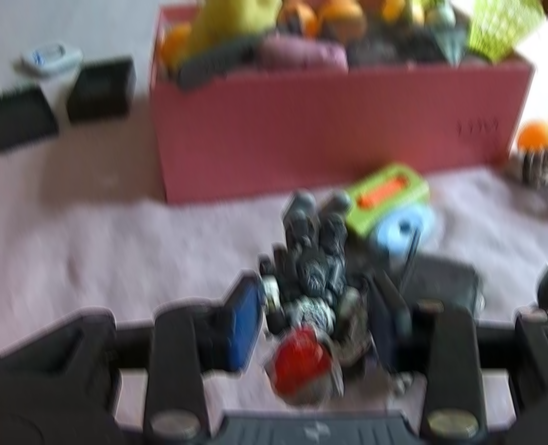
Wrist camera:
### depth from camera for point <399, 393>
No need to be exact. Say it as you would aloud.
twenty-two centimetres

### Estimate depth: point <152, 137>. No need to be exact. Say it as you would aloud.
thirty-eight centimetres

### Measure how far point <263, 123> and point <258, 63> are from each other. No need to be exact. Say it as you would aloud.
four centimetres

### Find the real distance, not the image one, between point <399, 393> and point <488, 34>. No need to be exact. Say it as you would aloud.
twenty-six centimetres

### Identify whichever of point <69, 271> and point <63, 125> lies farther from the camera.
point <63, 125>

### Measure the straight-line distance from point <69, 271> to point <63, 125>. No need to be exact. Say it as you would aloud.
nineteen centimetres

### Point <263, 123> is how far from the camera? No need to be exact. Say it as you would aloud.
twenty-nine centimetres

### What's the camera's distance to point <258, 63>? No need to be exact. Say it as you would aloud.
twenty-nine centimetres

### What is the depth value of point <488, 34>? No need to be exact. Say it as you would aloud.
thirty-one centimetres

